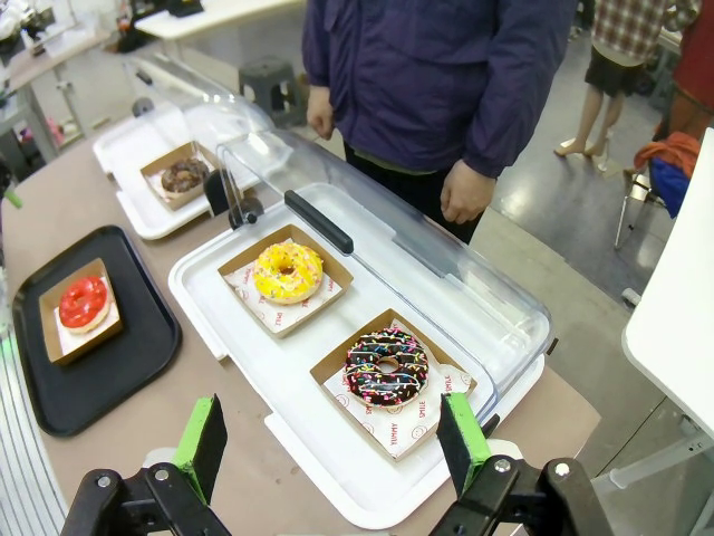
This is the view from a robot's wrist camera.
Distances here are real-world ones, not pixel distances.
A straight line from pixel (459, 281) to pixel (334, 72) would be 19.0 inches long.
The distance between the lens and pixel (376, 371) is 17.0 inches.
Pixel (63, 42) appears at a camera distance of 64.5 inches.
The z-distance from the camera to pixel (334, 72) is 25.5 inches.
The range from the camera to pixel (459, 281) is 14.3 inches.
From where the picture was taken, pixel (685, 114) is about 54.2 inches away.
